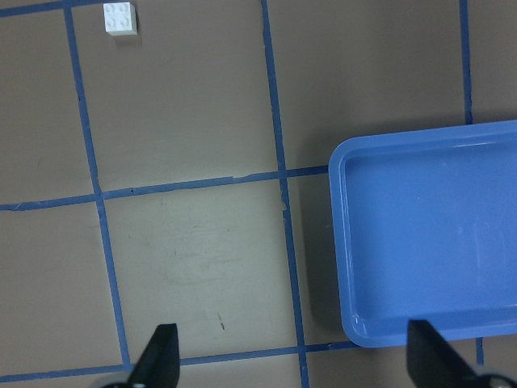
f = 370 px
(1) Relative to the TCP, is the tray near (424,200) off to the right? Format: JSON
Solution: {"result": true}
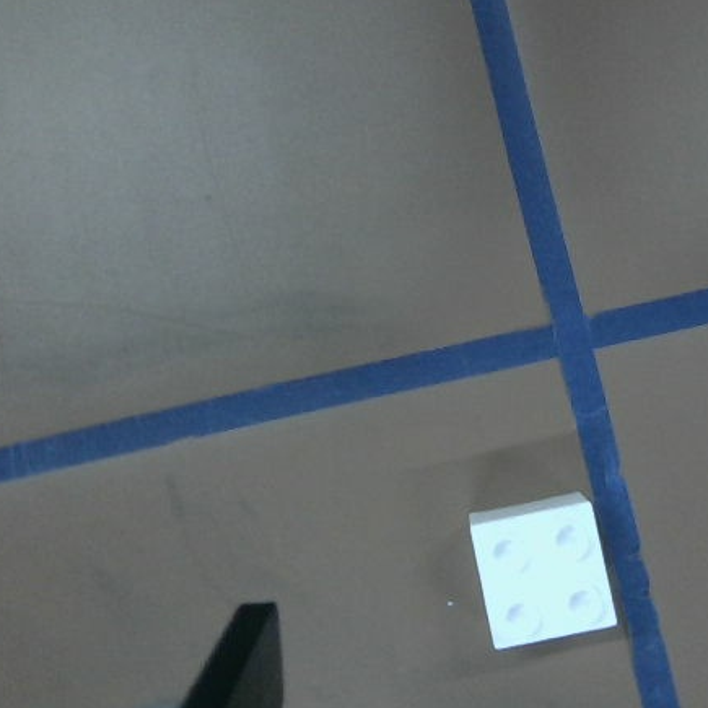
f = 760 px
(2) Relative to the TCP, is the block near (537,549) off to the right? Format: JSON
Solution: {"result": true}
